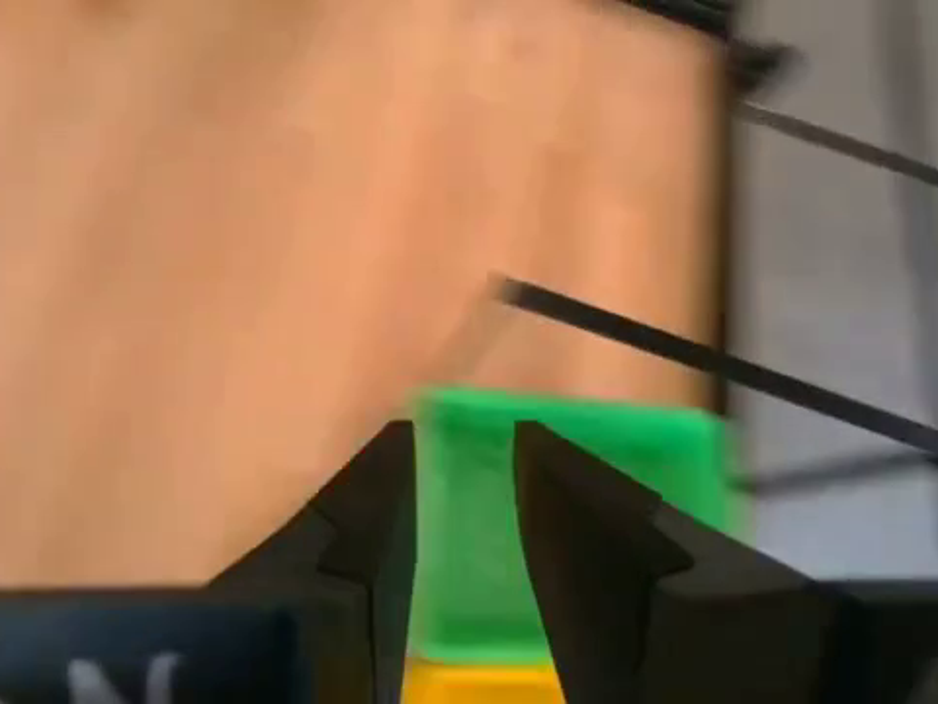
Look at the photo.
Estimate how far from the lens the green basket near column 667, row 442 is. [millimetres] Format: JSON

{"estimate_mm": 339}

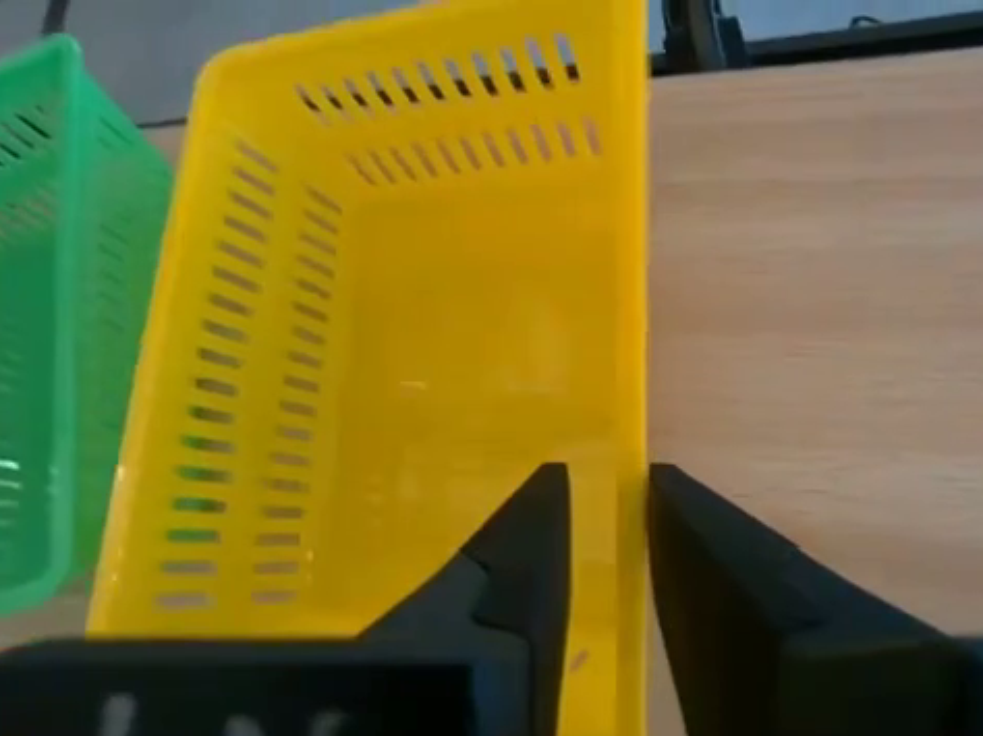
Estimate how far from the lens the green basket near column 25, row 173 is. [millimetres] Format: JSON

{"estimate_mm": 233}

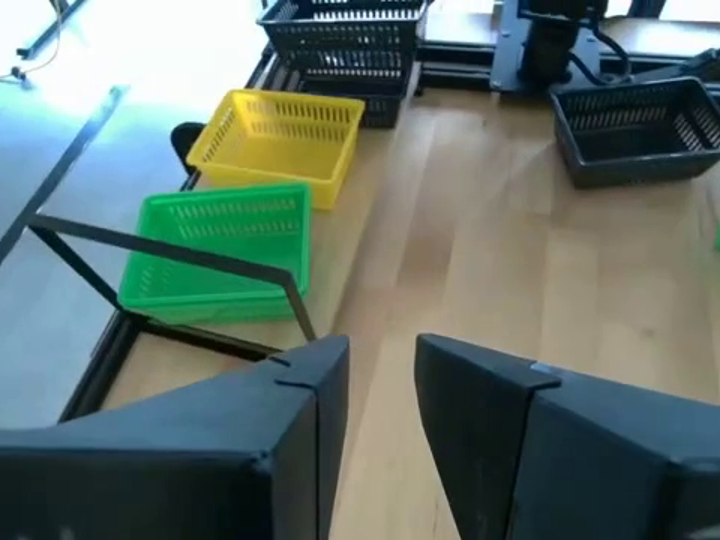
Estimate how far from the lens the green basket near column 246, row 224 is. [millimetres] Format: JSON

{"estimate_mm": 472}

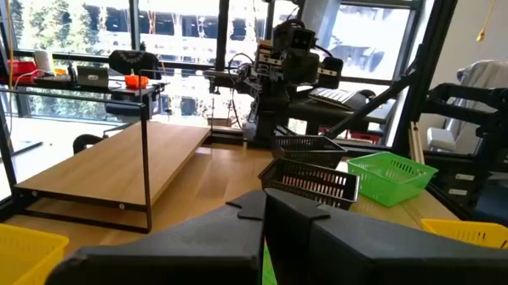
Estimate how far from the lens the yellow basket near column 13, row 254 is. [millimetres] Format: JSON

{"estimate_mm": 278}

